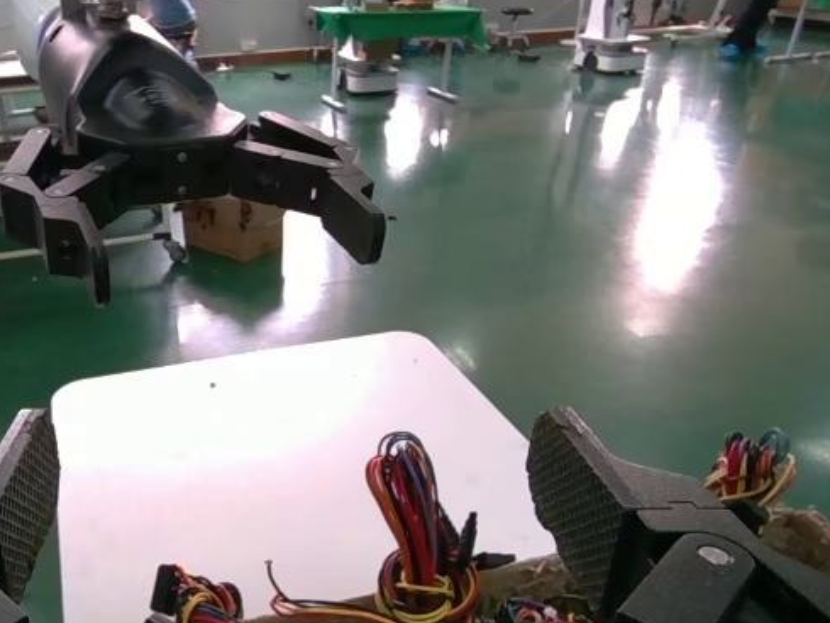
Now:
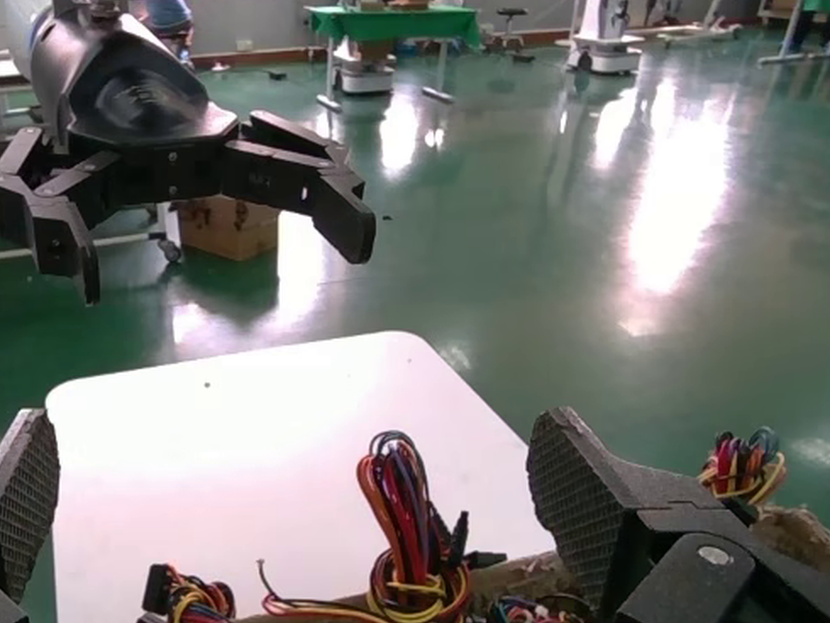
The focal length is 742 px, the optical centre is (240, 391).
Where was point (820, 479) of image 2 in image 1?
[829, 480]
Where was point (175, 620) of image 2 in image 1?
[183, 620]
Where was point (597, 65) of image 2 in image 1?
[602, 64]
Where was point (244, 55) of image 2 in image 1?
[248, 55]
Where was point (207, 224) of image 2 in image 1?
[212, 224]
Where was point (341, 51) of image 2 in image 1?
[345, 51]
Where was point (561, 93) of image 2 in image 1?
[566, 93]
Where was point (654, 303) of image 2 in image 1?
[660, 303]
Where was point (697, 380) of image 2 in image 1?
[703, 380]
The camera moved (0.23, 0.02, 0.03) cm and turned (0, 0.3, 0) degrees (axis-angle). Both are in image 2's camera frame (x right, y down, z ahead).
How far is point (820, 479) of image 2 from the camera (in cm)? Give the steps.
Match in image 1: (829, 480)
Lens distortion: too large to triangulate
Depth by eye ≈ 172.3 cm
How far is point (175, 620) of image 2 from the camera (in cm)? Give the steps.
Match in image 1: (183, 620)
Lens distortion: small
With the camera's turn undone = (183, 620) rotated by (0, -0.3, 0) degrees = (179, 620)
Shift in x = 179 - 175 = 4 px, too small to triangulate
Depth by eye ≈ 33.3 cm
